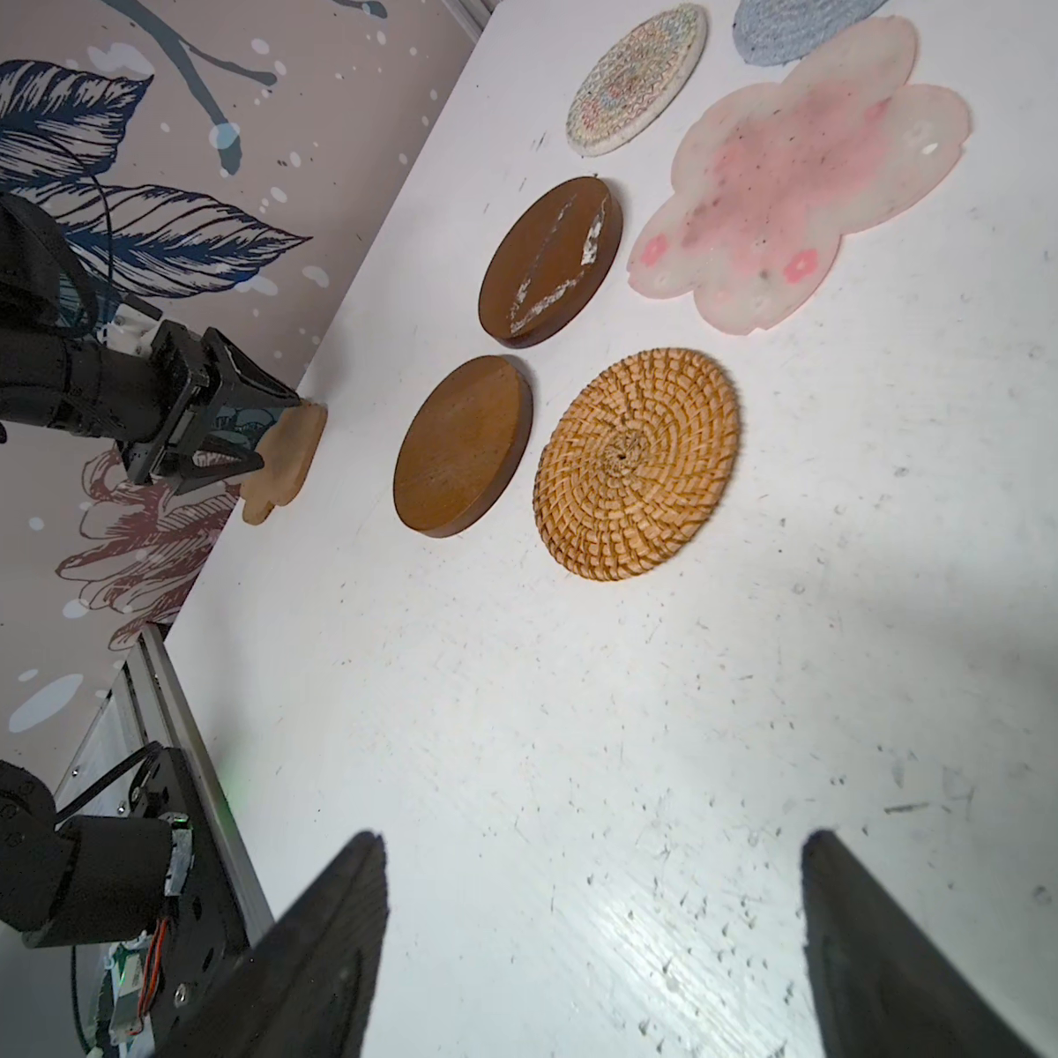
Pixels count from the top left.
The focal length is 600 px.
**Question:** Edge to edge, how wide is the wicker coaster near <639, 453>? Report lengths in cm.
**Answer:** About 10.6 centimetres.

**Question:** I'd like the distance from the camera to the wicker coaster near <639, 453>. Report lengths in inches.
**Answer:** About 10.4 inches.

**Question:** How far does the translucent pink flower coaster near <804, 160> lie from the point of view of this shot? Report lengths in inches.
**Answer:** About 10.6 inches.

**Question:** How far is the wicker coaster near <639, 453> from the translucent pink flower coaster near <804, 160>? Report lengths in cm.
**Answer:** About 14.7 centimetres.

